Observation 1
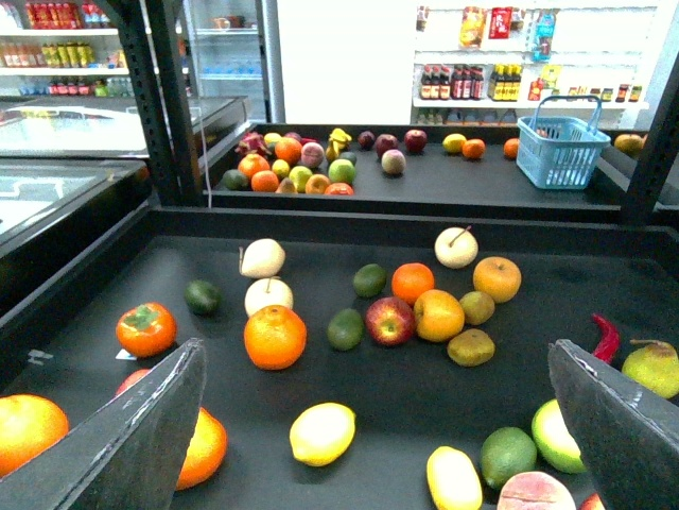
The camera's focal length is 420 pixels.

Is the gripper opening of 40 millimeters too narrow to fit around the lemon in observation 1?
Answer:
yes
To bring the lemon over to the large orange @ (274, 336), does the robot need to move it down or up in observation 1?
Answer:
up
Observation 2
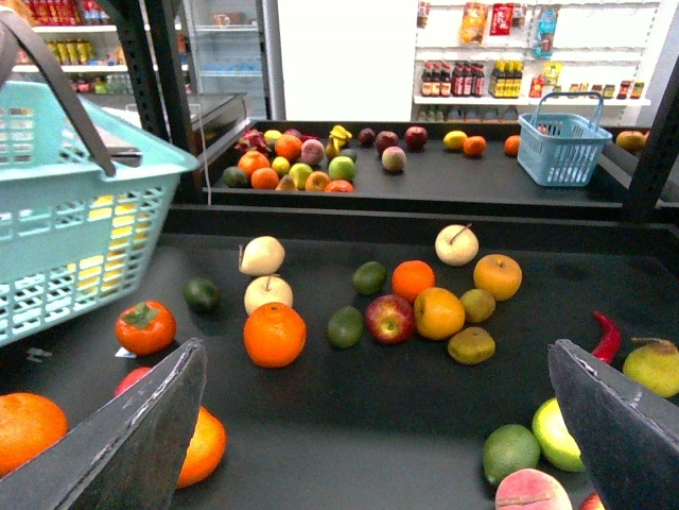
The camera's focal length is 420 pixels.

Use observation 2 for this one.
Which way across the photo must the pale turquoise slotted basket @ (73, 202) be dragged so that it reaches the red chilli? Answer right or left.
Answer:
right
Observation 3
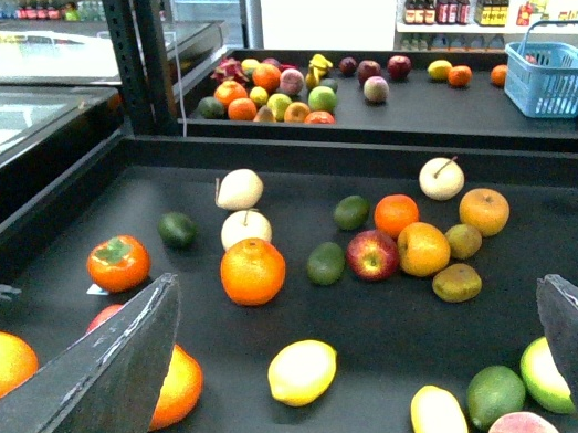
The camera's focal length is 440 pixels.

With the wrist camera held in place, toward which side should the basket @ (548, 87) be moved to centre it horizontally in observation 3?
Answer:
left
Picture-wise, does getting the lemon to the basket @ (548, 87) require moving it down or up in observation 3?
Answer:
up
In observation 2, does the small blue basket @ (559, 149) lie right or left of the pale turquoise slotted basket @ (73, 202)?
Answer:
right
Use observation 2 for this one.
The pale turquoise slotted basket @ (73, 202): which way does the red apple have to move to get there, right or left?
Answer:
left
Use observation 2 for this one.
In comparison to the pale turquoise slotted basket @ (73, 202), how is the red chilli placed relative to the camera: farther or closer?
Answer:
farther
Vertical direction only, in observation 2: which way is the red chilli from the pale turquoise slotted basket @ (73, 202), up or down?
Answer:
down
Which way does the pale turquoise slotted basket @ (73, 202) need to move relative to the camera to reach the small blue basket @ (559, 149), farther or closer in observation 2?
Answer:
farther
